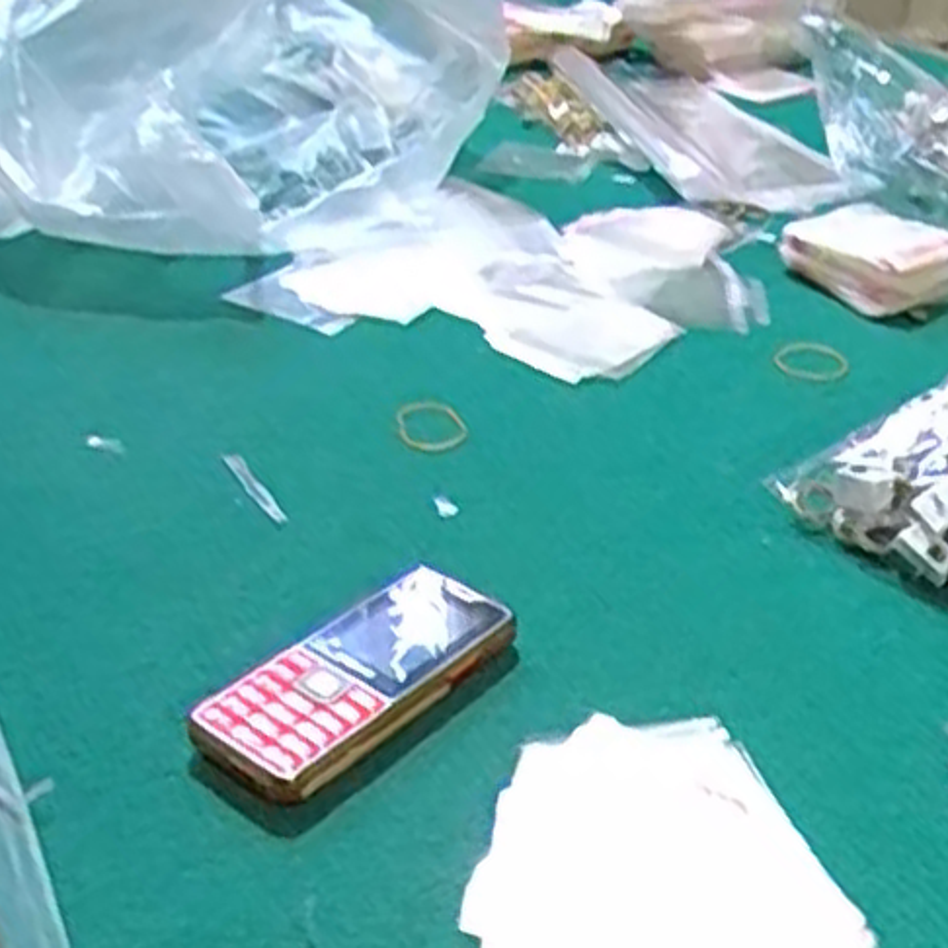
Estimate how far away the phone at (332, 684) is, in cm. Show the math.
Edges: (224, 768), (495, 599)
True span across the view ≈ 12.3 cm
Apparent span = √((495 - 224)² + (768 - 599)²) = 319 px
Focal length ≈ 1250 px
Depth = focal length × true span / apparent span = 1250 × 12.3 / 319 = 48.2 cm
